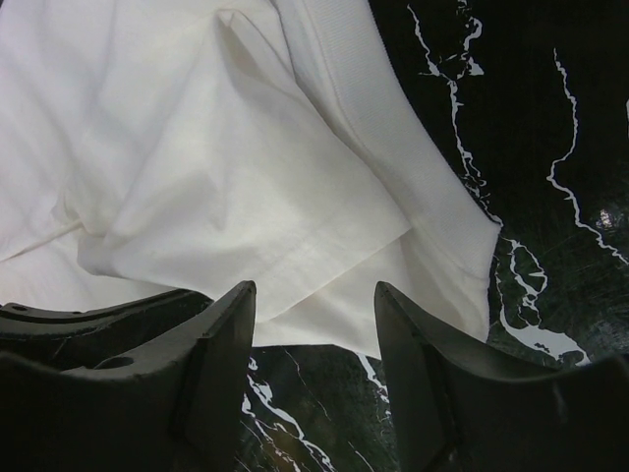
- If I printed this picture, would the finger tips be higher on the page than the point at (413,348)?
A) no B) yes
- B
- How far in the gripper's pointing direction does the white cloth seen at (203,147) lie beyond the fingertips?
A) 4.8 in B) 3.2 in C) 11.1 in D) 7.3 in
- B
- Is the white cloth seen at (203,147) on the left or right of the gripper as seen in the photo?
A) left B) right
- A
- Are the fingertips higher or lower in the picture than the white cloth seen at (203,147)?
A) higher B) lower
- B
